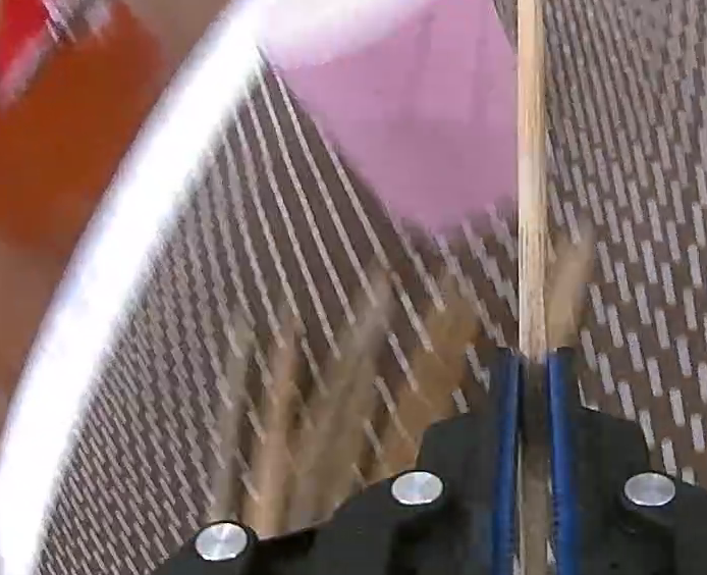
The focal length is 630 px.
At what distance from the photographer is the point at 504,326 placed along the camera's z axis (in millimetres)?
241

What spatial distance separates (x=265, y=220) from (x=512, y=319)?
165mm

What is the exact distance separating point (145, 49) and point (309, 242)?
1.298 feet

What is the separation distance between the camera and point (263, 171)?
14.78 inches

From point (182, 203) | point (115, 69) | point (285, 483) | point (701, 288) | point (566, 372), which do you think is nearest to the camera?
point (566, 372)

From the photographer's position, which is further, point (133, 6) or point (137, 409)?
point (133, 6)

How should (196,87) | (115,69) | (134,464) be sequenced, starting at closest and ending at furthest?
1. (134,464)
2. (196,87)
3. (115,69)

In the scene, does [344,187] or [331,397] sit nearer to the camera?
[331,397]

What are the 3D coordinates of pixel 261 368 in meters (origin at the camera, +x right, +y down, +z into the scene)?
(-0.045, 0.039, 0.301)

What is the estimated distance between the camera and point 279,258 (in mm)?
330

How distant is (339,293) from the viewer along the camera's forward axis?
29.6 centimetres

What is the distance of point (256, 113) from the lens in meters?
0.411

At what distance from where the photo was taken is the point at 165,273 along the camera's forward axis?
0.378 m

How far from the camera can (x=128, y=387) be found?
0.349m

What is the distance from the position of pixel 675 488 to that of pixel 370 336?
0.203 m

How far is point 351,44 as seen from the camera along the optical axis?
20.3cm

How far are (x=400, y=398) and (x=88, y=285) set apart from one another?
10.79 inches

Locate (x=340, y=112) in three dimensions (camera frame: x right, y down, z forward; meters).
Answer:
(-0.006, -0.065, 0.231)

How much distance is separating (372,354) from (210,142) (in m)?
0.225

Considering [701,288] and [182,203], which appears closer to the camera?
[701,288]

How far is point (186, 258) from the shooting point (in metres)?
0.374

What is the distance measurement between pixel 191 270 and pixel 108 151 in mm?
212

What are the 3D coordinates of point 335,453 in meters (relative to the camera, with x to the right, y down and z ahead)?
(-0.010, 0.068, 0.256)
